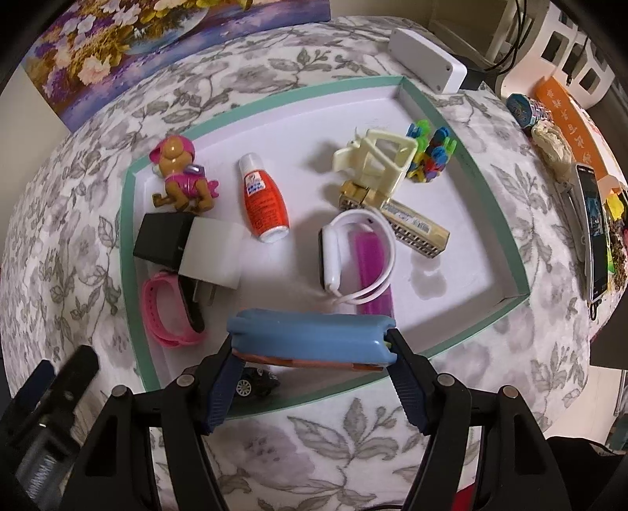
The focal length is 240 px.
Prompt: How far does the white plug adapter at (213, 255) sit from the cream plastic frame toy at (380, 160)? Roughly is fine. Spell it out.
Response: One hundred nineteen millimetres.

Prompt: need distance the white cap at (250, 162) to the black plug adapter at (163, 238)
Roughly is fine. Spell it out.
Response: Eighty-seven millimetres.

Prompt: how far between the pink outfit at (178, 177) and the spot at pixel (381, 162)
Roughly is fine. Spell it out.
Response: One hundred fifty-one millimetres.

Prompt: Is the white plug adapter at (213, 255) nearer to the camera than the white cap at (250, 162), or the other way round?
Response: The white plug adapter.

Prompt: Which is nearer in depth, the cream plastic frame toy at (380, 160) or the pink outfit at (178, 177)?
Response: The cream plastic frame toy.

Prompt: The black plug adapter at (163, 238): more than 66 millimetres from the lens or not? Return a boolean.
Response: True

